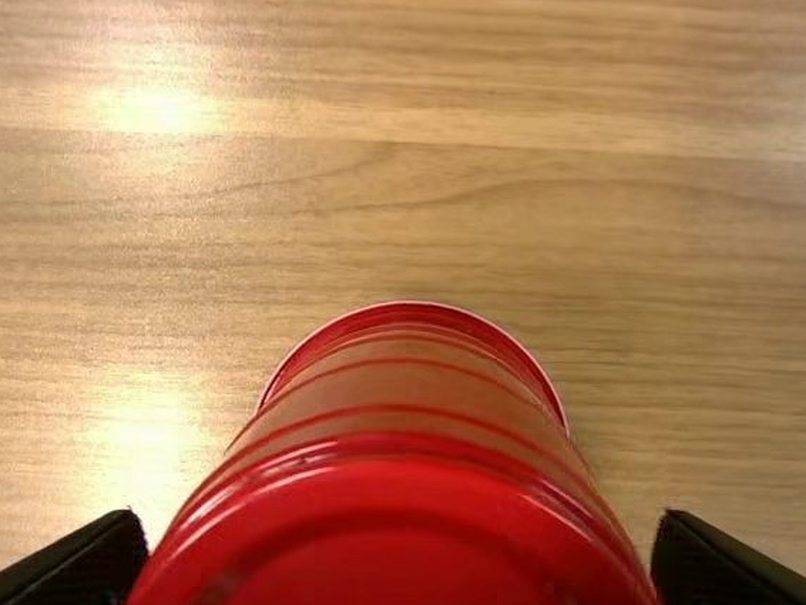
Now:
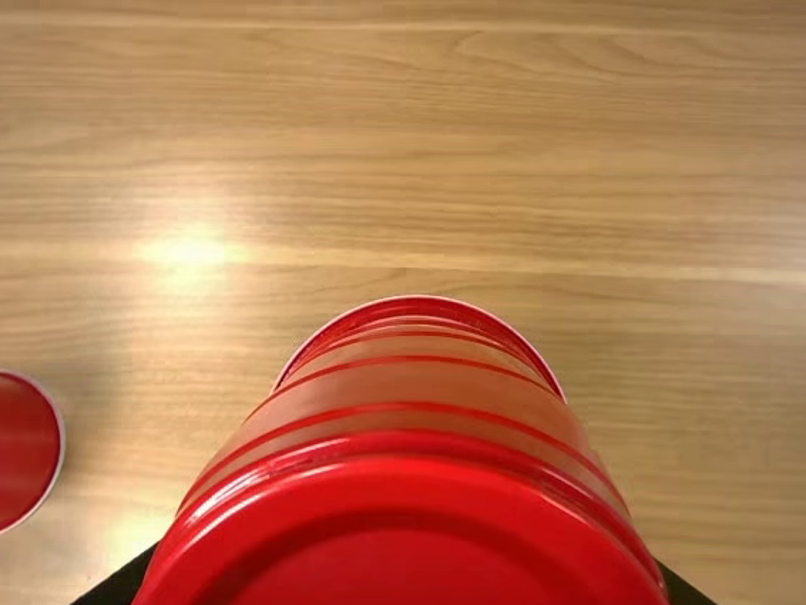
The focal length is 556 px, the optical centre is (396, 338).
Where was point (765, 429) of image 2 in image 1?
out of view
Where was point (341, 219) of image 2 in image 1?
[261, 32]
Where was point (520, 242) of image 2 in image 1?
[639, 86]
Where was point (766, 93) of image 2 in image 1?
out of view
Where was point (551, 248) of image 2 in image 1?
[704, 100]
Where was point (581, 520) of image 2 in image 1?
on the gripper
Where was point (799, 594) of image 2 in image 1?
out of view
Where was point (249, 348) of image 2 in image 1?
[92, 309]
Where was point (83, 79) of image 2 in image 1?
out of view
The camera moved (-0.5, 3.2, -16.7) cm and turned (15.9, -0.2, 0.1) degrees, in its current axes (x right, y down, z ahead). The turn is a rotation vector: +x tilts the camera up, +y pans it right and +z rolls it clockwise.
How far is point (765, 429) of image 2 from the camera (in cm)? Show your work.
In image 1: out of view, so can't triangulate
Depth ~ 31.1 cm
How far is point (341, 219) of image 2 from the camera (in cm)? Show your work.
In image 1: (261, 32)
Lens distortion: small
Corrected for the turn = (261, 32) rotated by (-15.9, 0.2, -0.1) degrees = (276, 211)
Disparity in x = 276 - 341 = -65 px
Pixels from centre = 276 - 396 = -120 px
Depth = (focal length * move right - pixels from centre * move ahead) / disparity = (556 * (-0.5) - (-120) * (-16.7)) / (-65) = (-278 - 2004) / (-65) = -2282 / (-65) = 35.1 cm
